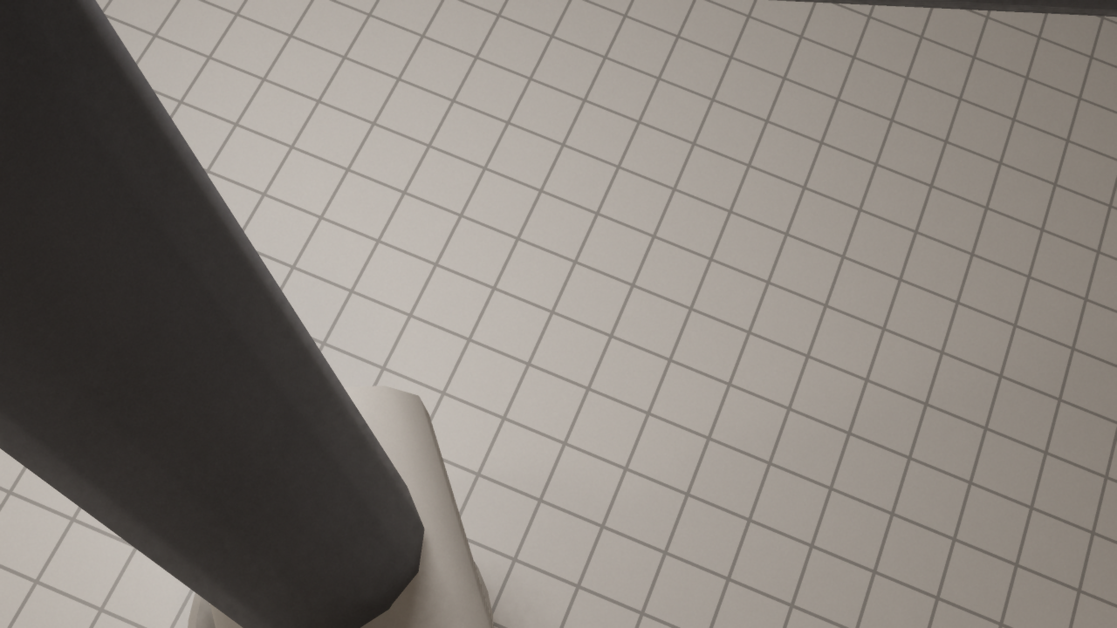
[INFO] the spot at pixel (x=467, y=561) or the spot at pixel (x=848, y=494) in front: The spot at pixel (x=467, y=561)
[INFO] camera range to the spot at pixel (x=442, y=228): 85.5cm
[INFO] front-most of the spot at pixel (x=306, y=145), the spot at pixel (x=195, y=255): The spot at pixel (x=195, y=255)
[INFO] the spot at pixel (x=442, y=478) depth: 63.5cm
